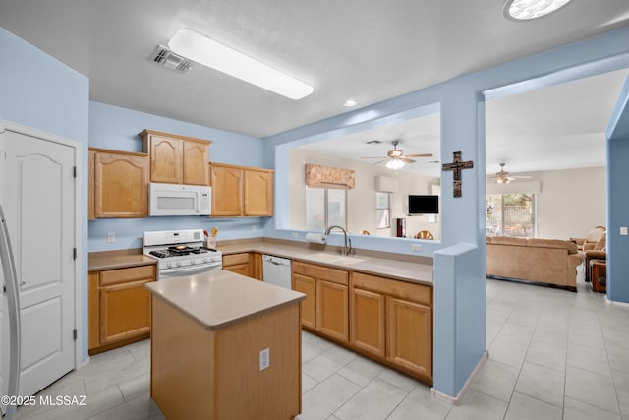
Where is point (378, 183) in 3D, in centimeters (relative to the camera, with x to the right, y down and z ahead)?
(165, -68, 743)

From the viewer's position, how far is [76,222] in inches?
98.7

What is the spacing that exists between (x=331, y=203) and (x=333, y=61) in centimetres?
407

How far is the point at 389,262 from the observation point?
3.02m

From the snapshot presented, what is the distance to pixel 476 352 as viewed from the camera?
2.49 m

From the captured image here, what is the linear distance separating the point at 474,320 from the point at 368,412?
1153 millimetres

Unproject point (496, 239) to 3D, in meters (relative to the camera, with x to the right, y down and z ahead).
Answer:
(3.48, 0.56, 5.54)

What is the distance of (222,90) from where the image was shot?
2922 millimetres

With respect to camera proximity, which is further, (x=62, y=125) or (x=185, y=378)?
(x=62, y=125)

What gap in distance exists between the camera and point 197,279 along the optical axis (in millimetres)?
2168

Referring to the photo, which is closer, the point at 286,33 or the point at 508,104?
the point at 286,33

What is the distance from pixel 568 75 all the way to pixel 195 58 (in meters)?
2.82

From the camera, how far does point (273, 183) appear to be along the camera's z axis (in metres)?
4.68

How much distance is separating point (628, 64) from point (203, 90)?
11.4 feet

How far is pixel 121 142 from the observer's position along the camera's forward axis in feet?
11.1

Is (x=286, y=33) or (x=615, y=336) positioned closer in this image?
(x=286, y=33)

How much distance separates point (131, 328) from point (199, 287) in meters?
1.55

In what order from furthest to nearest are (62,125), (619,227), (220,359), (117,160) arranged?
(619,227) → (117,160) → (62,125) → (220,359)

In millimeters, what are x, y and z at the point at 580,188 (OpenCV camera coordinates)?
(7601, -618, 8289)

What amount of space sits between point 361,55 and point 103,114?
2.91m

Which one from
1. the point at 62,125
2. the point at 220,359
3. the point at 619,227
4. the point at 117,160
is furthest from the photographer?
the point at 619,227

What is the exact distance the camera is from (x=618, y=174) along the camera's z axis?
401 centimetres

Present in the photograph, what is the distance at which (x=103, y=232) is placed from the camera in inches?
128
